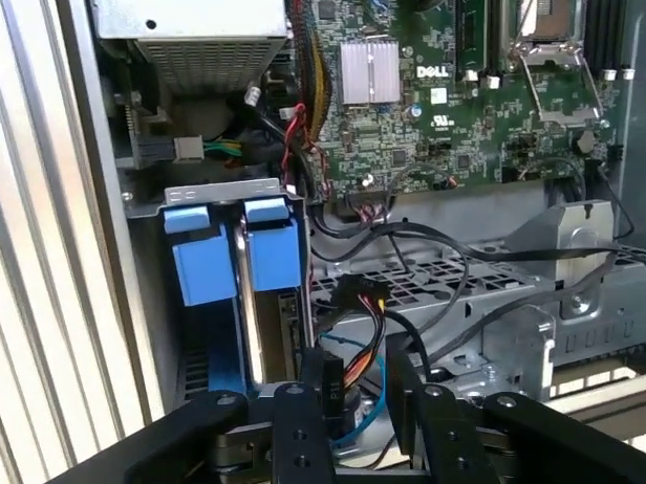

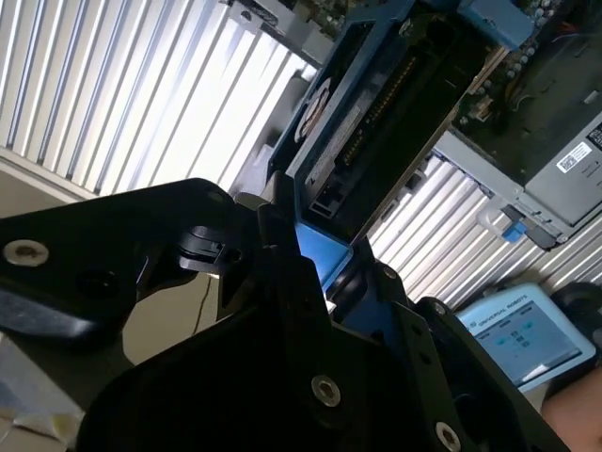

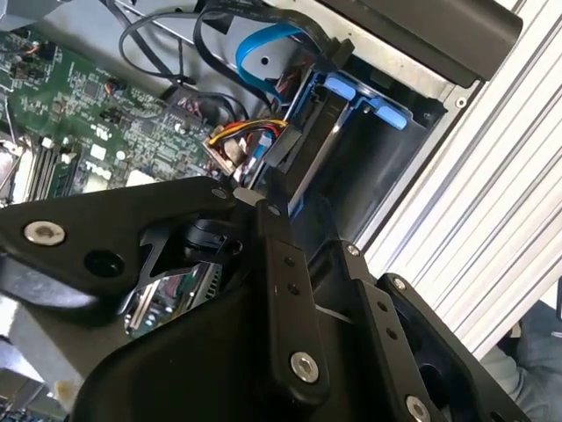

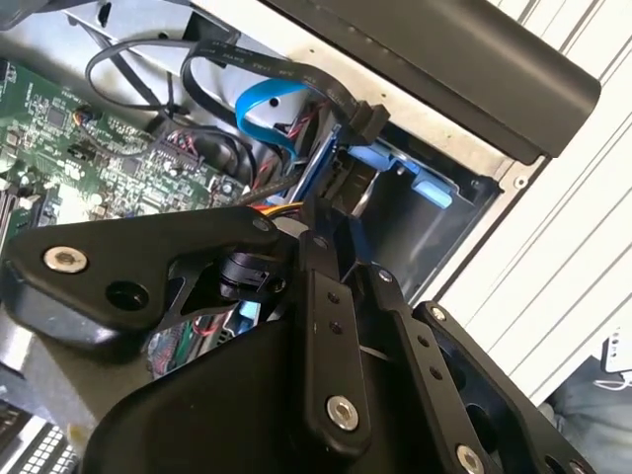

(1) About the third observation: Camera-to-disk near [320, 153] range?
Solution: 19.6 cm
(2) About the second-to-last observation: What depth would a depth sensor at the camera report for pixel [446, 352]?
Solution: 9.3 cm
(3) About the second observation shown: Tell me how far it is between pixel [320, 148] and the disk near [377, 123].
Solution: 2.8 cm
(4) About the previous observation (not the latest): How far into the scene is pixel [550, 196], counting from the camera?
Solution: 35.4 cm
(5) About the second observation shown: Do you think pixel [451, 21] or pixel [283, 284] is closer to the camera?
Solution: pixel [283, 284]
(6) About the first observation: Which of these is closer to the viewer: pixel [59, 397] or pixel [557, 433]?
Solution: pixel [557, 433]
